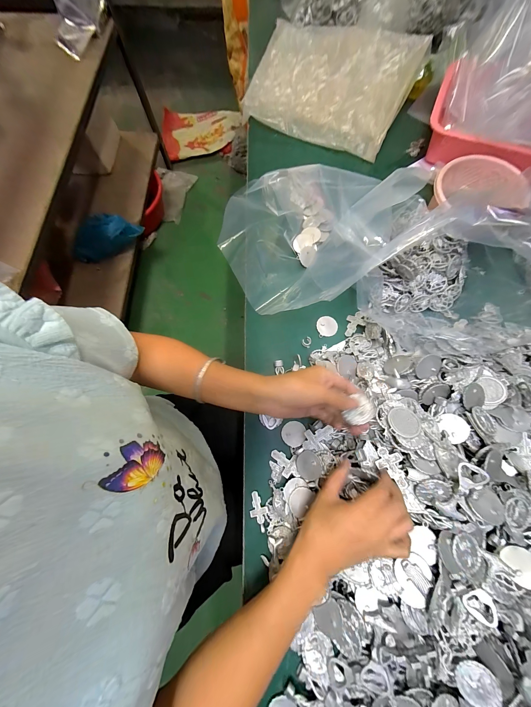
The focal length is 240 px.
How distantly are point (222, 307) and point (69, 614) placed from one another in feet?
3.74

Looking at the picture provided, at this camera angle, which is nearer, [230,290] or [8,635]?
[8,635]

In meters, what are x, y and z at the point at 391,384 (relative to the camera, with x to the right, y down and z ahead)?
(0.180, 0.044, 0.344)

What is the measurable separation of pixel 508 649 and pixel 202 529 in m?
0.34

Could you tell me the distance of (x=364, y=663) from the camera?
0.27m

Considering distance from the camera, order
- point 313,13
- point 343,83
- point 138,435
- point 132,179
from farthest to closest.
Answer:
1. point 132,179
2. point 313,13
3. point 343,83
4. point 138,435

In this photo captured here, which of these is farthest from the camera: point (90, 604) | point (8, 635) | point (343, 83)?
point (343, 83)

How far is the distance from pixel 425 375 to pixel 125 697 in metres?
0.41

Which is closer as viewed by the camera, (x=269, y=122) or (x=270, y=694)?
(x=270, y=694)

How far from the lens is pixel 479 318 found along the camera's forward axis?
42.8 cm

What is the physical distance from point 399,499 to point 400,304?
29.5 centimetres

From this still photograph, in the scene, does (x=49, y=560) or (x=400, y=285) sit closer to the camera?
(x=49, y=560)

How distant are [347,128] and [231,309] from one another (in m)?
0.80

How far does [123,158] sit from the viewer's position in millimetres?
1180

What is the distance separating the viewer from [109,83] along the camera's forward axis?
1.55 meters

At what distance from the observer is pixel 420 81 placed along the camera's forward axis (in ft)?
1.82

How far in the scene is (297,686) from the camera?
28.2cm

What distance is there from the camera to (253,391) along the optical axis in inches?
10.95

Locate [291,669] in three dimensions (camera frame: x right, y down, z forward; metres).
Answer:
(0.032, 0.379, 0.290)

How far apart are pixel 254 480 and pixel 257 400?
14.6 cm

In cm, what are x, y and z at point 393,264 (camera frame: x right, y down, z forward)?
(21.6, -15.0, 40.8)

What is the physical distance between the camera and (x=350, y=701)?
0.27 meters

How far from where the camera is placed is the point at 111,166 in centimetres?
118.3
